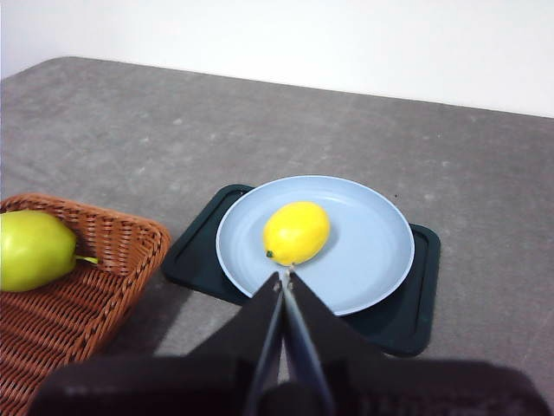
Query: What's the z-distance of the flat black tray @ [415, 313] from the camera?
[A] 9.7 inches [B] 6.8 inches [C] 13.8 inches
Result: C
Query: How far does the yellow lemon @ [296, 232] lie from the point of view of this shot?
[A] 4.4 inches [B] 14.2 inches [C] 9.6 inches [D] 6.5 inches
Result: B
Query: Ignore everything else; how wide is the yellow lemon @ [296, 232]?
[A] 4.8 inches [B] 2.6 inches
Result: B
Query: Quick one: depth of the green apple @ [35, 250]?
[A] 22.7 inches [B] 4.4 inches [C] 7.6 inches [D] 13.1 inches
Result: D
